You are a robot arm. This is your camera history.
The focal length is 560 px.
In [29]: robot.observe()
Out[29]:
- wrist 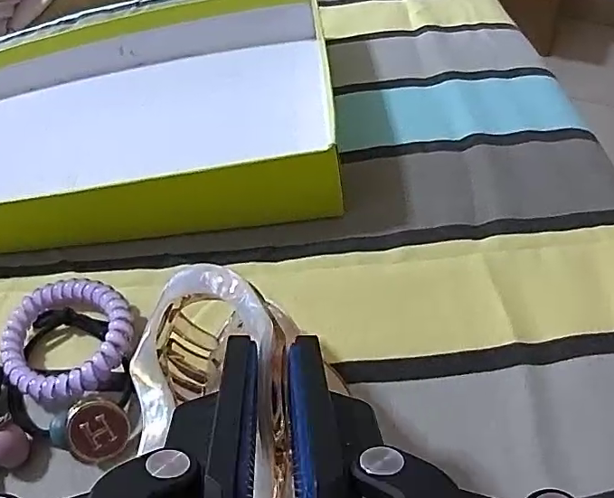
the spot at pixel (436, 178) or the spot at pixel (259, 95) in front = the spot at pixel (436, 178)
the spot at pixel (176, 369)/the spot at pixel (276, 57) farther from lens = the spot at pixel (276, 57)
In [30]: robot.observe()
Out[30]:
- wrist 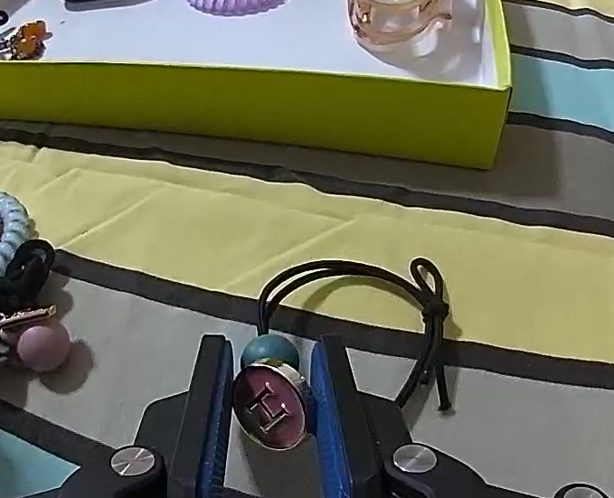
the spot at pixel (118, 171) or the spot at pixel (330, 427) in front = the spot at pixel (330, 427)
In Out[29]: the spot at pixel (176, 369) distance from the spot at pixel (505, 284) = 11 cm
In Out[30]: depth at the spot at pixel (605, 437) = 12 cm
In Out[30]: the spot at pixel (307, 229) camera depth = 17 cm
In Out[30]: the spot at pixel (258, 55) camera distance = 22 cm
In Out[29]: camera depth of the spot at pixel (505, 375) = 16 cm
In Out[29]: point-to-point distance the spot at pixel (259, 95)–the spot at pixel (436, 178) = 11 cm
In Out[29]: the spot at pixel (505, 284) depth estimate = 18 cm
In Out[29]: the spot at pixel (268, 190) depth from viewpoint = 20 cm
